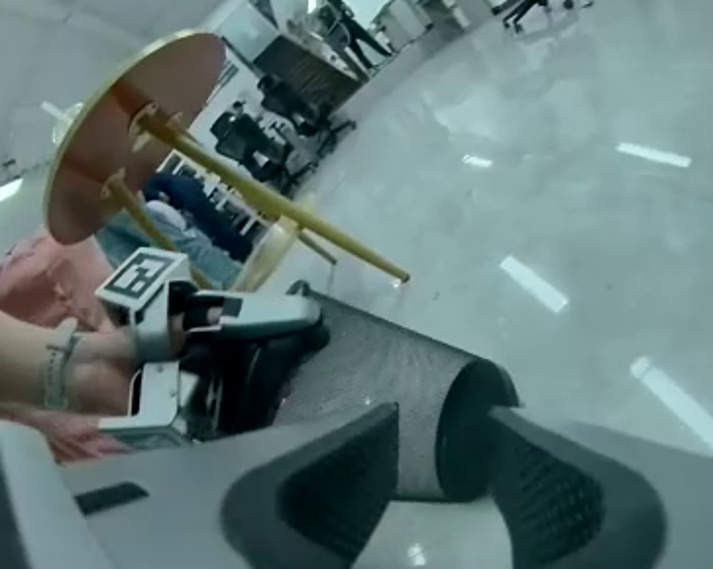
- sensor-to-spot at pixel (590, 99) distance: 0.52 m
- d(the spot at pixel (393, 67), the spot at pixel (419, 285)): 3.75 m
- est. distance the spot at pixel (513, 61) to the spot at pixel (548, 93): 0.60 m
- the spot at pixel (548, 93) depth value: 0.68 m
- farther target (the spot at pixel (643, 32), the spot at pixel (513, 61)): the spot at pixel (513, 61)
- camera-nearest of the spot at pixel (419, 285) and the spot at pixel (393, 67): the spot at pixel (419, 285)
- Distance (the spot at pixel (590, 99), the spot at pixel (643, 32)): 0.43 m
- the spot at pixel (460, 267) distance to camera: 0.58 m
